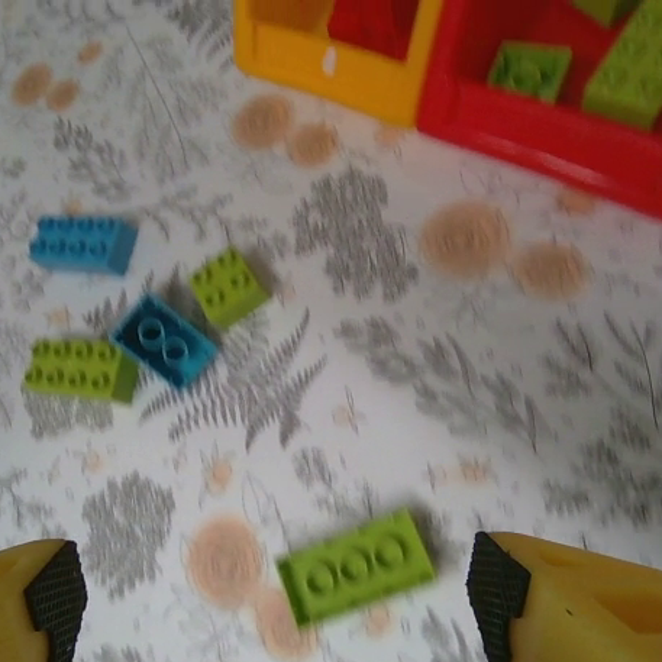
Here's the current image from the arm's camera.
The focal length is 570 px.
How far ahead of the fingertips, along the gripper's axis, is the blue lego at pixel <151, 333>? No need to be exact.
roughly 20 cm
Advance the TCP 20 cm along its approach direction: would it remain short of the lime green brick at pixel <331, 578>?
no
In the tool frame, what's the up-or-down component of the offset to the lime green brick at pixel <331, 578> from the tool axis? No need to be exact.
down by 12 cm
To center the gripper on the lime green brick at pixel <331, 578>, go left or right?
right
Does aligning the hand with the blue lego at pixel <151, 333> involve moving right?
no
